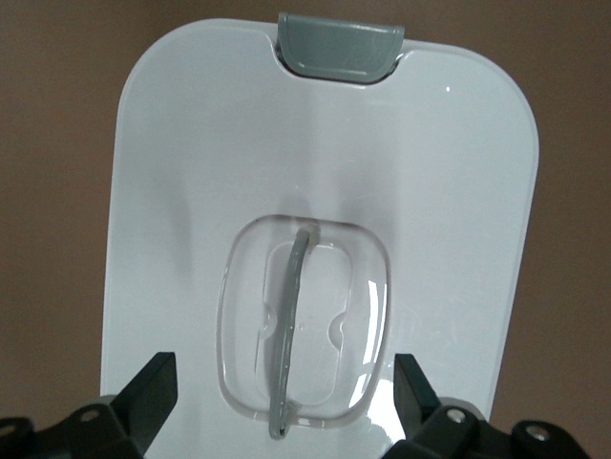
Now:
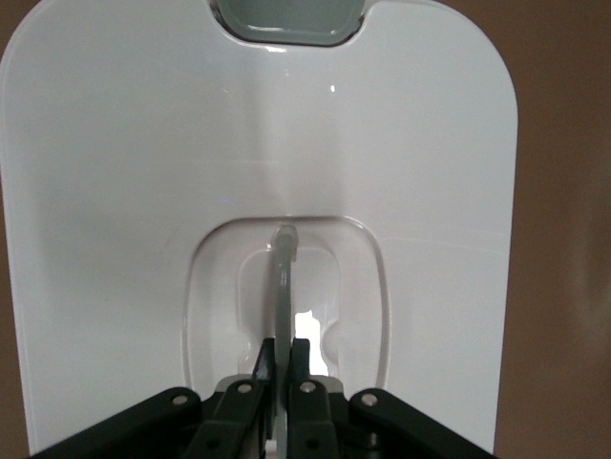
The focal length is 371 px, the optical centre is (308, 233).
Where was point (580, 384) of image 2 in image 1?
out of view
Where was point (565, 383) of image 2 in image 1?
out of view
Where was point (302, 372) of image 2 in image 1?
on the gripper
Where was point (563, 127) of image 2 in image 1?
out of view
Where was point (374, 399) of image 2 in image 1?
on the gripper
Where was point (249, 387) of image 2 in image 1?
on the gripper
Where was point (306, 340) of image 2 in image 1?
moved
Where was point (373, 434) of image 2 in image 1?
on the gripper
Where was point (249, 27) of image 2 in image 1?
moved
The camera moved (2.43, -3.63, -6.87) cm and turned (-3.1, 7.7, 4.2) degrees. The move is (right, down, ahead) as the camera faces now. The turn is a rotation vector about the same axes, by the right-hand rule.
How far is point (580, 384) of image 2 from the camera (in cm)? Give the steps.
Same point in image 1: out of view, so can't triangulate
Depth ~ 51.0 cm
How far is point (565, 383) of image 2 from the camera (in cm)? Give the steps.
Same point in image 1: out of view, so can't triangulate
Depth ~ 50.6 cm
